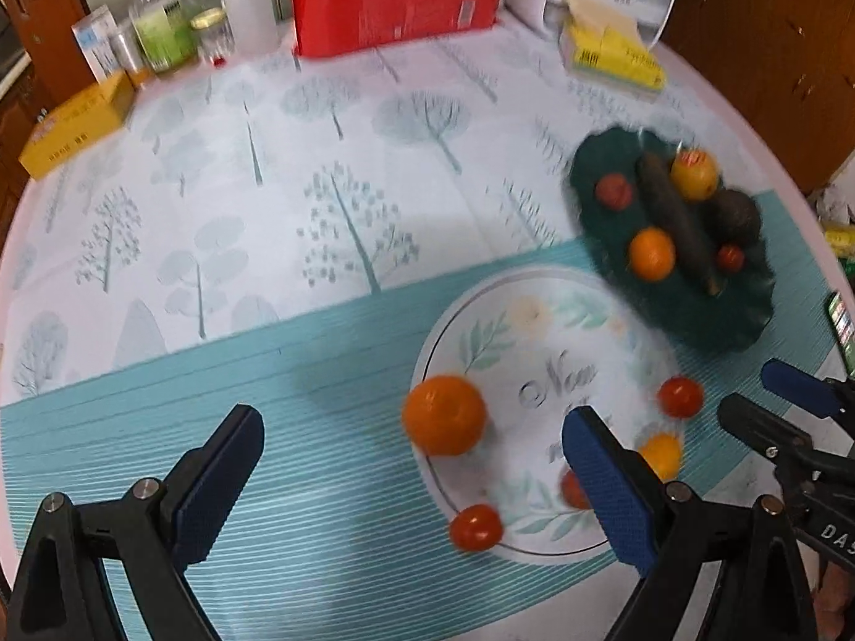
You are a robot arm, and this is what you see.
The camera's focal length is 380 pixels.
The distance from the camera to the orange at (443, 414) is 18 cm.
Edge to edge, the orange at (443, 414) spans 4 cm.
